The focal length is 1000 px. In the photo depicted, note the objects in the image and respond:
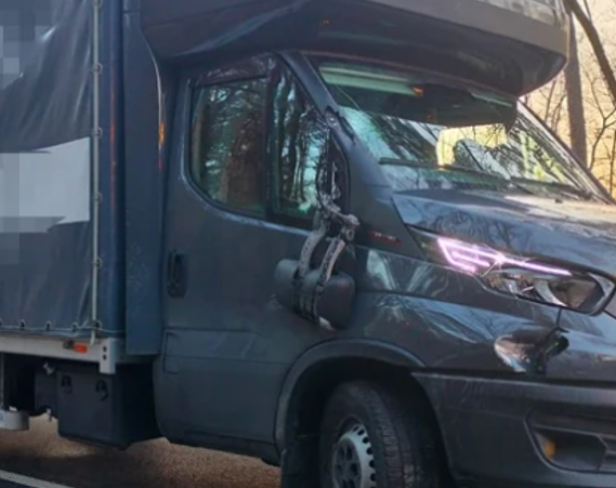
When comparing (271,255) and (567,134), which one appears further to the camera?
(567,134)

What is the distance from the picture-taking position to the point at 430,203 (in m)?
4.57

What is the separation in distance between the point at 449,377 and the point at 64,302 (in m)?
2.74

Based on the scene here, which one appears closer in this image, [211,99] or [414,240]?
[414,240]

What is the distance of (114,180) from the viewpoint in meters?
5.84

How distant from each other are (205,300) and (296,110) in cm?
118

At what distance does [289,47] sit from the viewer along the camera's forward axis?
526cm

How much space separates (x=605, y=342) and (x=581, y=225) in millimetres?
638

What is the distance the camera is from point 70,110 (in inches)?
239

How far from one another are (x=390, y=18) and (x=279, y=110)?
2.45ft

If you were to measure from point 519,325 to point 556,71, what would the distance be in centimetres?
274

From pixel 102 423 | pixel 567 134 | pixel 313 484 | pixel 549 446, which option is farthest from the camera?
pixel 567 134

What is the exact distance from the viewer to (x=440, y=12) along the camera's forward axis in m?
5.40

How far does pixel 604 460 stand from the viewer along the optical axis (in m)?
3.97

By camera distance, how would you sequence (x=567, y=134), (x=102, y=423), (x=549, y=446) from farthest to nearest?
(x=567, y=134) > (x=102, y=423) > (x=549, y=446)

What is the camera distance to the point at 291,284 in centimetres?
479

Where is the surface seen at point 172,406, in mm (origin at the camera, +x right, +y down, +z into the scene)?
(-780, 934, 5705)

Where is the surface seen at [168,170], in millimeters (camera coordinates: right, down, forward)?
(-812, -428, 5781)

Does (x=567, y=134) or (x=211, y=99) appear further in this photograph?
(x=567, y=134)

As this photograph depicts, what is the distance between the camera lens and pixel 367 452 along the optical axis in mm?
4603

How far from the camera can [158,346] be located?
5820 millimetres

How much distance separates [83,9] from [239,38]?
1.22 meters

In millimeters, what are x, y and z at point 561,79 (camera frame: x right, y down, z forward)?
(3809, -2481, 15431)
